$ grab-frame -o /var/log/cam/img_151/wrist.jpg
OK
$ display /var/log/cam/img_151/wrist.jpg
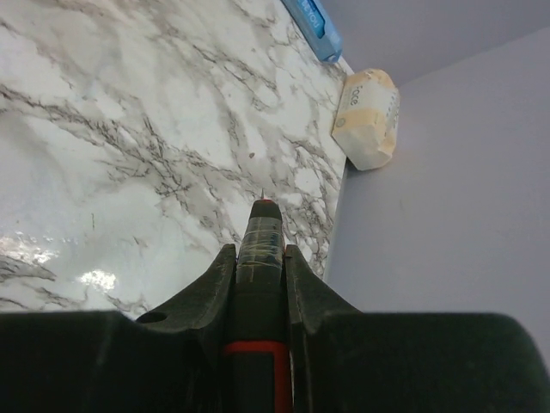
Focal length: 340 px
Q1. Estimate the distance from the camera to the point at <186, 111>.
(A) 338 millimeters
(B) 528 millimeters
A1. A

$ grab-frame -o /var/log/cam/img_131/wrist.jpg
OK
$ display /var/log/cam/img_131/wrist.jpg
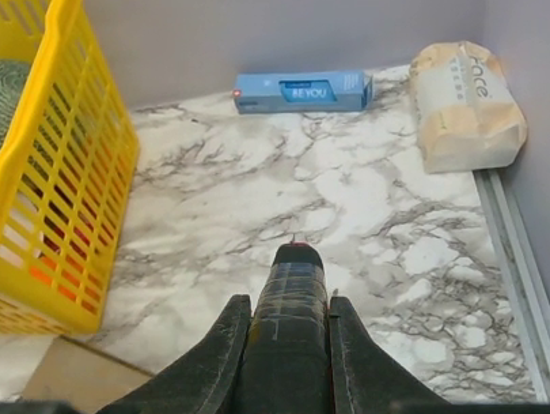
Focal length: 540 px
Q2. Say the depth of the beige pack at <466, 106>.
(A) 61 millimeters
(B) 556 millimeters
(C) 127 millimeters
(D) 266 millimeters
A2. B

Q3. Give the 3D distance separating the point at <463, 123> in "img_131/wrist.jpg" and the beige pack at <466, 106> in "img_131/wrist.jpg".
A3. 19 millimeters

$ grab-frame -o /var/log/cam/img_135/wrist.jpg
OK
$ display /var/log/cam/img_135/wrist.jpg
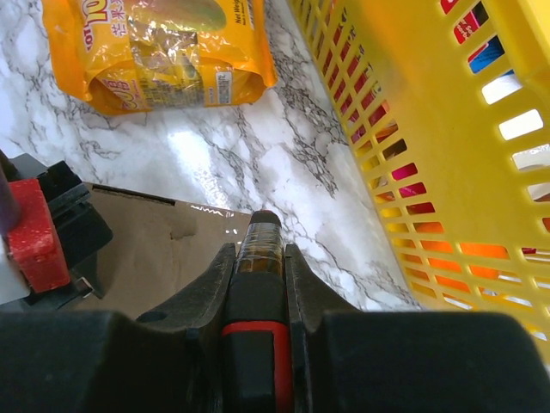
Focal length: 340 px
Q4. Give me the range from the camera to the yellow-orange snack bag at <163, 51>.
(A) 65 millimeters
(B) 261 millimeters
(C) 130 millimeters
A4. B

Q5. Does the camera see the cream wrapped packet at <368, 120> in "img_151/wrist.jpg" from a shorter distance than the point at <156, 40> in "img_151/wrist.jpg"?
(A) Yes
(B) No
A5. B

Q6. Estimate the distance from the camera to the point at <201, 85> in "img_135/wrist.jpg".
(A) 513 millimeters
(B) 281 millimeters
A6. B

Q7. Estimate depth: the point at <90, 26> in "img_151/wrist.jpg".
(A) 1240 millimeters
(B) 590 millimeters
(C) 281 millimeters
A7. C

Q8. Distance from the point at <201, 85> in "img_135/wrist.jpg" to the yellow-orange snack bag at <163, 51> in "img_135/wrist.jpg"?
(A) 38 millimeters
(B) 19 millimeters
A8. A

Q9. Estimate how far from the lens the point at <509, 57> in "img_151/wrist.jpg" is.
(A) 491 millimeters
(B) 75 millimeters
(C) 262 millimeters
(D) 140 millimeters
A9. A

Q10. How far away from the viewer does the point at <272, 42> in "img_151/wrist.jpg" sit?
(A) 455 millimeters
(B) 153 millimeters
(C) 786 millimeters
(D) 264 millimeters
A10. A

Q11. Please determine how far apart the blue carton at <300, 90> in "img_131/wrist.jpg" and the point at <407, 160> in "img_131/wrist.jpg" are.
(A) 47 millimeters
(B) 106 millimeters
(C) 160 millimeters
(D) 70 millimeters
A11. C

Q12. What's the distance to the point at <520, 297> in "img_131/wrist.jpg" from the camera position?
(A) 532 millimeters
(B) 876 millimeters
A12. A

